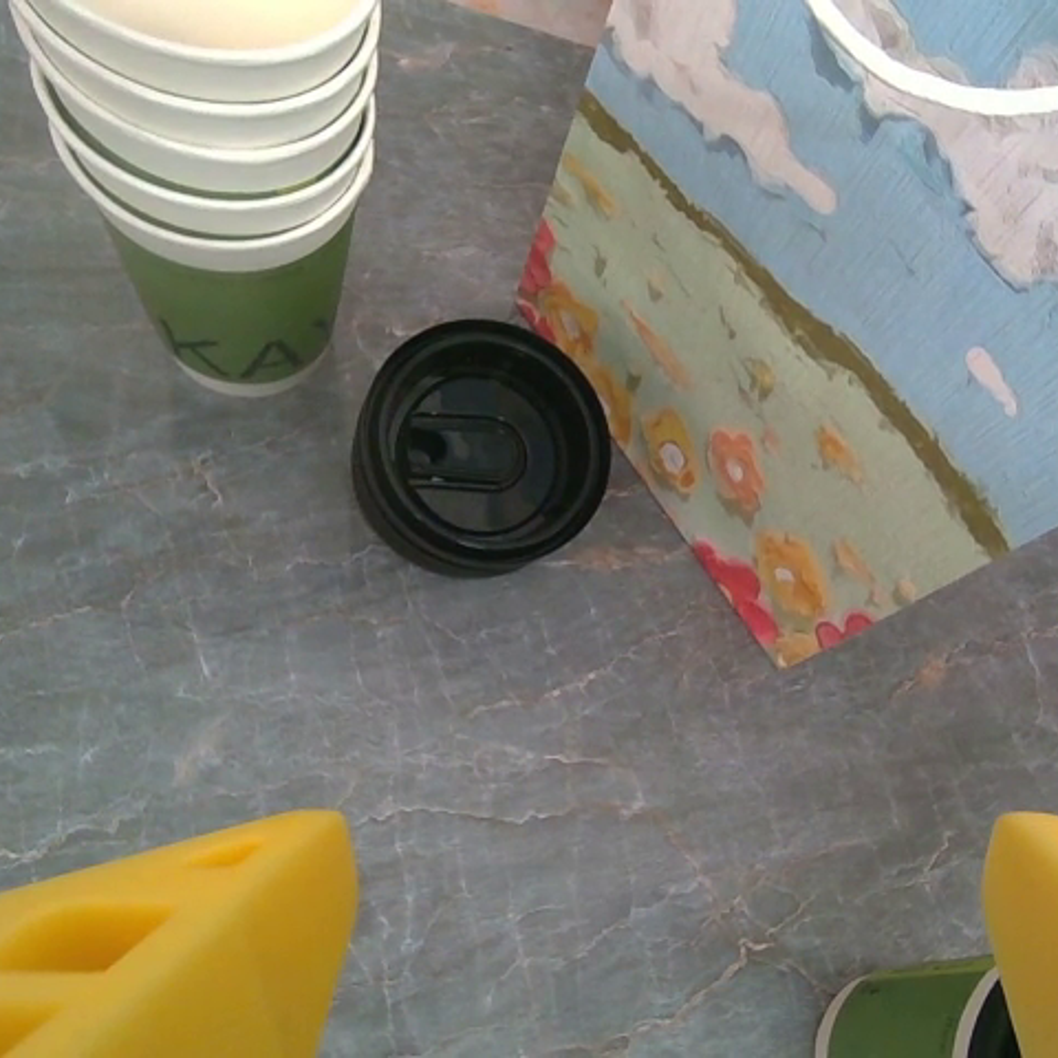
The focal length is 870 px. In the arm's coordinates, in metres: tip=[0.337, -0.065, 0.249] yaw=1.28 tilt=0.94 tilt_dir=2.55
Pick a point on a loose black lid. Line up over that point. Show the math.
Loose black lid: pixel (479, 450)
Spot straight below the gripper: (417, 902)
Error right in the image ≈ 0.001 m
Error up in the image ≈ 0.153 m
Image right, in the arm's axes = (cos(yaw), sin(yaw)) = (cos(1.28), sin(1.28)) = (0.287, 0.958)
Image up, in the arm's axes = (-sin(yaw), cos(yaw)) = (-0.958, 0.287)
Move = error right * image right + error up * image up = 0.001 * (0.287, 0.958) + 0.153 * (-0.958, 0.287) = (-0.146, 0.045) m
New position = tip + move = (0.337, -0.065) + (-0.146, 0.045) = (0.191, -0.020) m
Length of the move = sqrt((-0.146)^2 + 0.045^2) = 0.153 m
Lined up before the move (within 0.02 m)? 0.153 >= 0.02, so no
